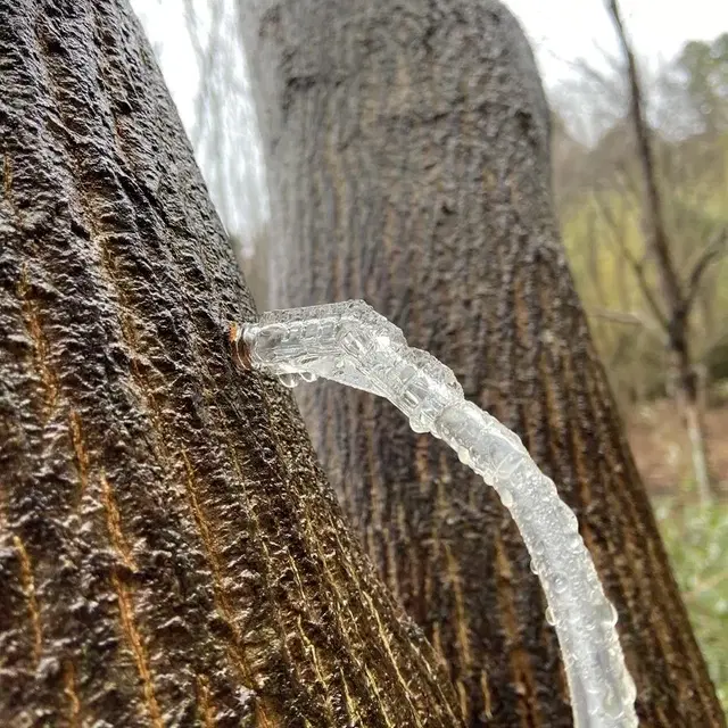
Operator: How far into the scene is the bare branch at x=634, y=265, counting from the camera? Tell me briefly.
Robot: Approximately 420 centimeters.
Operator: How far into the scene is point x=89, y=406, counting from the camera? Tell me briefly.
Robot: Approximately 143 centimeters.
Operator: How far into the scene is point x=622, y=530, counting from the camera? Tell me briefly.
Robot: Approximately 196 centimeters.
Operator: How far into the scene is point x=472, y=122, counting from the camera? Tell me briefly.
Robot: Approximately 213 centimeters.
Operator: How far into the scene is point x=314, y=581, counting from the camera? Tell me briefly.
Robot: Approximately 150 centimeters.
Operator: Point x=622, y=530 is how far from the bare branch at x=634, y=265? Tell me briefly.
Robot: Around 239 centimeters, point to point.
